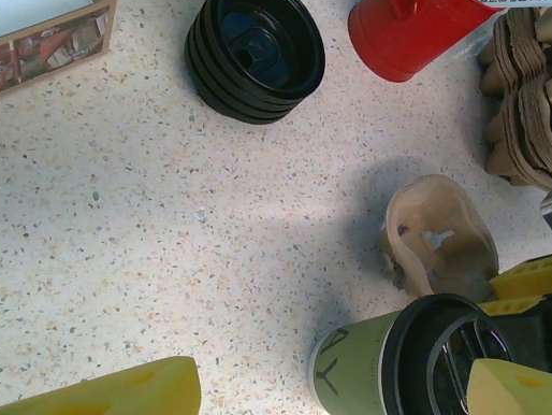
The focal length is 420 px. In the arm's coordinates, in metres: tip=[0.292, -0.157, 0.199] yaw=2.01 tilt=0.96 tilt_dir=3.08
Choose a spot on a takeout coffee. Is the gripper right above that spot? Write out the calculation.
Takeout coffee: at (354, 382)
Spot straight below the gripper: (155, 370)
Offset right in the picture: about 0.090 m
Offset up in the picture: about -0.005 m
Picture right, in the arm's axes = (cos(yaw), sin(yaw)) = (cos(2.01), sin(2.01)) = (-0.425, 0.905)
Picture up, in the arm's axes = (-sin(yaw), cos(yaw)) = (-0.905, -0.425)
Move = offset right * picture right + offset up * picture up = 0.090 * (-0.425, 0.905) + (-0.005) * (-0.905, -0.425) = (-0.034, 0.084) m
Goal = tip + move = (0.292, -0.157) + (-0.034, 0.084) = (0.258, -0.073) m
Length of the move = sqrt((-0.034)^2 + 0.084^2) = 0.091 m
Lined up (within 0.02 m)? 0.091 >= 0.02, so no
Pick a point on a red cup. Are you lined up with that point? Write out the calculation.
Red cup: at (408, 16)
Spot straight below the gripper: (155, 370)
Offset right in the picture: about 0.147 m
Offset up in the picture: about 0.278 m
Picture right, in the arm's axes = (cos(yaw), sin(yaw)) = (cos(2.01), sin(2.01)) = (-0.425, 0.905)
Picture up, in the arm's axes = (-sin(yaw), cos(yaw)) = (-0.905, -0.425)
Move = offset right * picture right + offset up * picture up = 0.147 * (-0.425, 0.905) + 0.278 * (-0.905, -0.425) = (-0.314, 0.015) m
Goal = tip + move = (0.292, -0.157) + (-0.314, 0.015) = (-0.022, -0.142) m
Length of the move = sqrt((-0.314)^2 + 0.015^2) = 0.314 m
Lined up (within 0.02 m)? 0.314 >= 0.02, so no
